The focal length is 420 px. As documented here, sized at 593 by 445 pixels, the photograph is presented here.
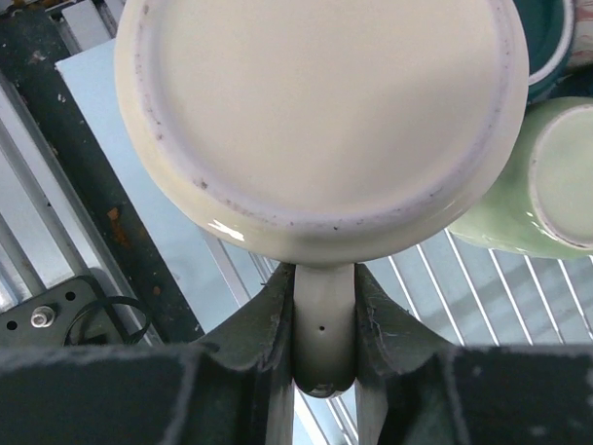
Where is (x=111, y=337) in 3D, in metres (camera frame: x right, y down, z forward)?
(-0.125, 0.078, 0.297)

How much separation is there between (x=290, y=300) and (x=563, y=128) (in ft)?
0.54

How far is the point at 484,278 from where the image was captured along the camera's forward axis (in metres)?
0.33

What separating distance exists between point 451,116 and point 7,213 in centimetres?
30.5

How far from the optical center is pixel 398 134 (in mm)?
86

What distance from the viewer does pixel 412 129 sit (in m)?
0.09

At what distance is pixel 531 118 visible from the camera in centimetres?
19.7

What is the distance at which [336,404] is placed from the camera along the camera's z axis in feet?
1.05

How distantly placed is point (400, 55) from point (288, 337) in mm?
70

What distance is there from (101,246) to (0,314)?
0.240 feet

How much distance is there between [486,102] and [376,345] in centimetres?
5.6

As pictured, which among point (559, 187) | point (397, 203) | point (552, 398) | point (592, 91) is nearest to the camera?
point (552, 398)

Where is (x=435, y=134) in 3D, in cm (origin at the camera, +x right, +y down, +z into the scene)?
(2.9, -1.9, 8.6)

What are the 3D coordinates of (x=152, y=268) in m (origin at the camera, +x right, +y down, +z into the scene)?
(-0.104, 0.033, 0.314)

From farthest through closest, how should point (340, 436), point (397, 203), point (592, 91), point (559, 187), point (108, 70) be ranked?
point (340, 436)
point (108, 70)
point (592, 91)
point (559, 187)
point (397, 203)

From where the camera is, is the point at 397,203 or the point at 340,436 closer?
the point at 397,203

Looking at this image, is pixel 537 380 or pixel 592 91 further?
pixel 592 91

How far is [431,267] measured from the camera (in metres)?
0.32

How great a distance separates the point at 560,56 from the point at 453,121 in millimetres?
149

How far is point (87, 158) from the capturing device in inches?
12.08

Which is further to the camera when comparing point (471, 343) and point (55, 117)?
point (471, 343)

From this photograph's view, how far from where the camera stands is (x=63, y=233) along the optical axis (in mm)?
300

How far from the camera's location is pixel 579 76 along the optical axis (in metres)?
0.25
